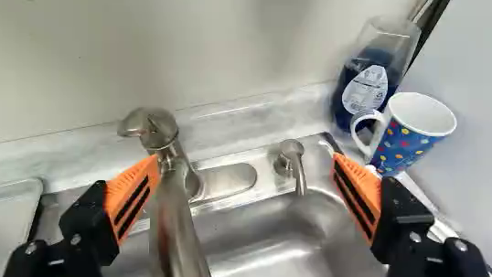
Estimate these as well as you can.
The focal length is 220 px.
The camera defines the axes x forward, y left, z up. What's the position of the soap bottle relative to it in cm?
(33.1, -20.5, 6.8)
